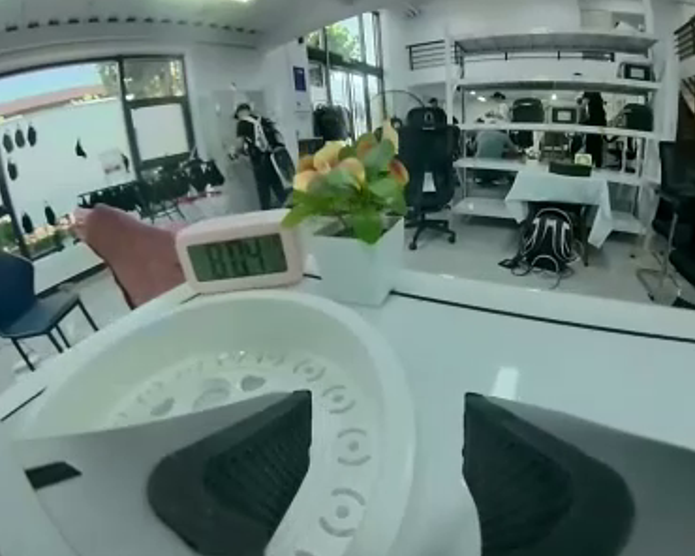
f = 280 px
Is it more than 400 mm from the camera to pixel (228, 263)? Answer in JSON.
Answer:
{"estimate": false}
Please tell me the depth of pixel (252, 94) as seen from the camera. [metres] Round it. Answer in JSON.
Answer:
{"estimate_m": 3.64}
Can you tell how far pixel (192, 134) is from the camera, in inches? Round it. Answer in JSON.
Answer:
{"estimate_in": 146}
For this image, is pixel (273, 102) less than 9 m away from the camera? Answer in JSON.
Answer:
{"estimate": true}
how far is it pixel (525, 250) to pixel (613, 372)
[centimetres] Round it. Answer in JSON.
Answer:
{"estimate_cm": 203}
